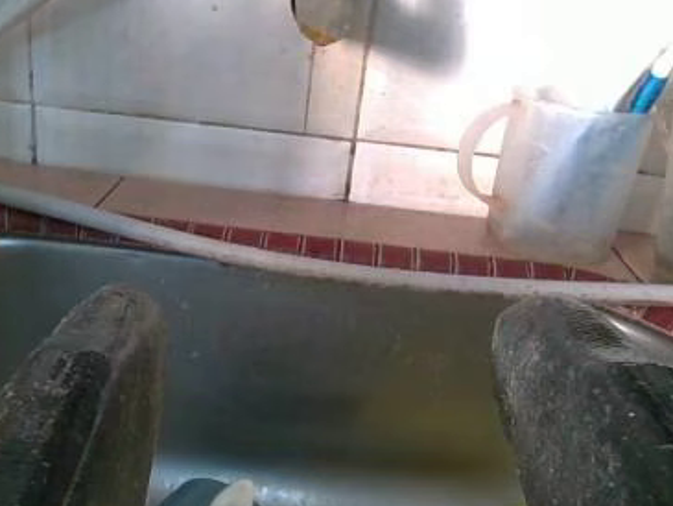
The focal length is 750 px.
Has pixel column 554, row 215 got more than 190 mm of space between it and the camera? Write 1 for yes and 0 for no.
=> 1
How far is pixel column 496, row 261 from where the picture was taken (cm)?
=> Roughly 38.5 cm
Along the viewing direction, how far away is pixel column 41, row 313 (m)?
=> Roughly 0.363 m
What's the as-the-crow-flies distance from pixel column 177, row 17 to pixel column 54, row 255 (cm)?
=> Roughly 14.8 cm
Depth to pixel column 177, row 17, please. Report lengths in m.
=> Roughly 0.404 m
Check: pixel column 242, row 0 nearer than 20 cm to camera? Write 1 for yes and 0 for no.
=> 0
